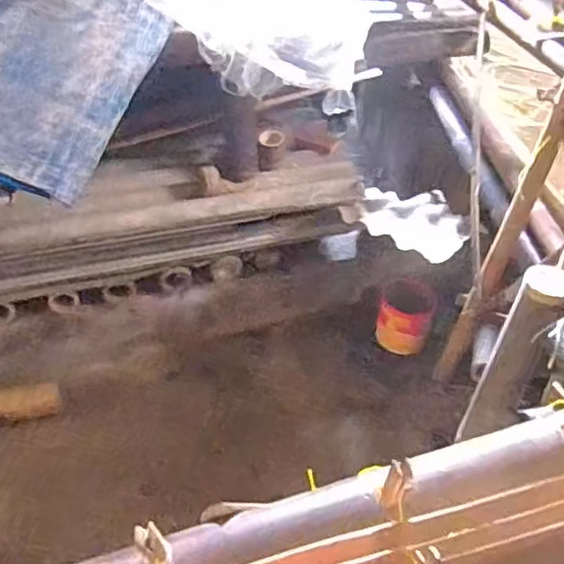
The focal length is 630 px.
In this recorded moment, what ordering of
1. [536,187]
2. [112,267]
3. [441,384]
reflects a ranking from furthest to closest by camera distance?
[441,384] → [112,267] → [536,187]

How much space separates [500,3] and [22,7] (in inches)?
44.49

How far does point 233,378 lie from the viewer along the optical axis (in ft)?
5.472

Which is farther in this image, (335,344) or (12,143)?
(335,344)

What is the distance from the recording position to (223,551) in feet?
1.665

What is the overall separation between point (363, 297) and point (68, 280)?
2.469ft

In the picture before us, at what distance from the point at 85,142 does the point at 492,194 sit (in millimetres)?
1115

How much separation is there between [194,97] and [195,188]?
0.238 metres

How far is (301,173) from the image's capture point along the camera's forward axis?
62.25 inches

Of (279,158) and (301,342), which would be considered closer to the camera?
(279,158)

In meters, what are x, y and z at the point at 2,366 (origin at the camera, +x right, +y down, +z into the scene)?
(-0.655, 0.193, 1.553)

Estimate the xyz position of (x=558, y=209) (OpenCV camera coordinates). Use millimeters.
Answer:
(695, -183, 1530)

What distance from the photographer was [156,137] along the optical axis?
151.8 cm

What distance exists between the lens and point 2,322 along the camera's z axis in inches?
58.28

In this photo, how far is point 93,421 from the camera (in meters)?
1.594

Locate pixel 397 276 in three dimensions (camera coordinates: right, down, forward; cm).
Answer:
(31.3, -1.8, 169.6)

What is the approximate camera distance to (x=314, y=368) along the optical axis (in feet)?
5.713

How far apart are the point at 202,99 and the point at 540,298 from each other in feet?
3.037

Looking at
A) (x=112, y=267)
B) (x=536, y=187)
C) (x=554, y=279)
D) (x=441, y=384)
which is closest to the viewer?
(x=554, y=279)

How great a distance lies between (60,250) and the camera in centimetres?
140.4

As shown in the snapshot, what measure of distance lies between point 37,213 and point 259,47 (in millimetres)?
604

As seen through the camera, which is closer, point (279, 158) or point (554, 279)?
point (554, 279)

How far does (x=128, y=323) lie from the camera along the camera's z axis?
1621mm
